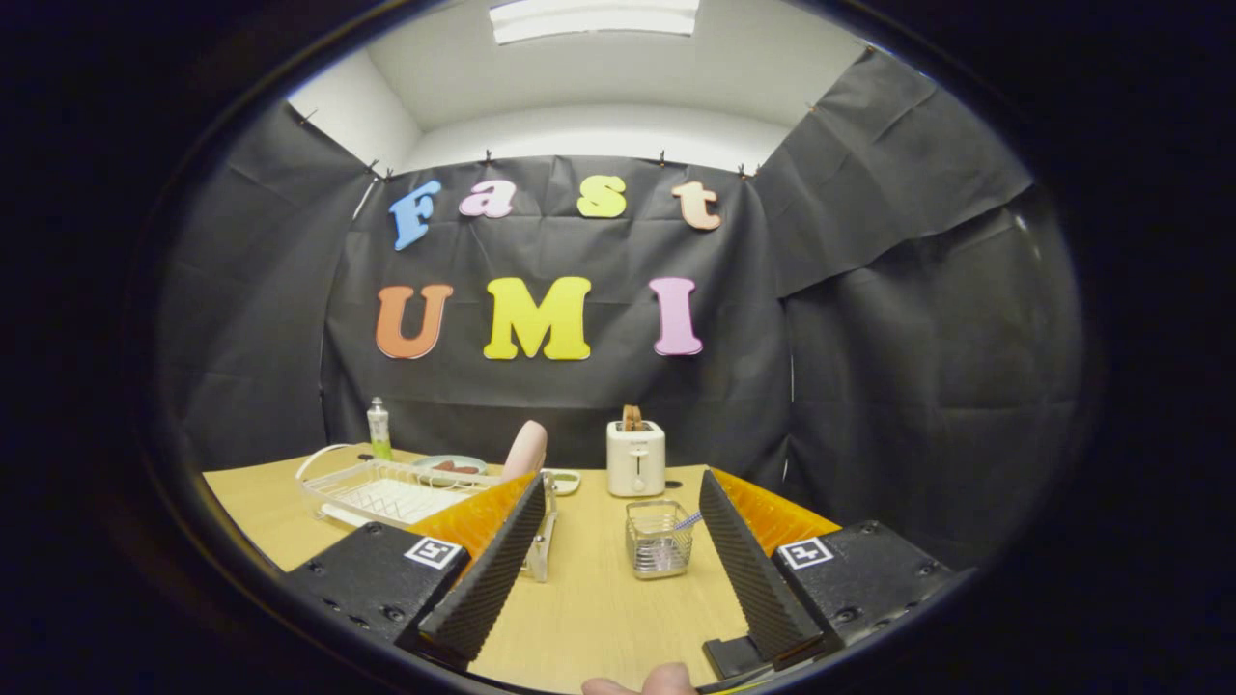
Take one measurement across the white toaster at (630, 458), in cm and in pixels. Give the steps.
Physical span ~ 11.8 cm
Opposite edges: (606, 458), (664, 458)
Span in pixels = 664 - 606 = 58 px
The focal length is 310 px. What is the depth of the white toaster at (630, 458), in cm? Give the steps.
Depth = focal length * physical span / span in pixels = 310 * 11.8 / 58 = 63.1 cm
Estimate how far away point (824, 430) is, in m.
0.782
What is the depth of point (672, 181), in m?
1.102
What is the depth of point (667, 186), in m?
1.094
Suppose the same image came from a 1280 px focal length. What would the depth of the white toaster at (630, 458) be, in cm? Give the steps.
Depth = focal length * physical span / span in pixels = 1280 * 11.8 / 58 = 260.4 cm
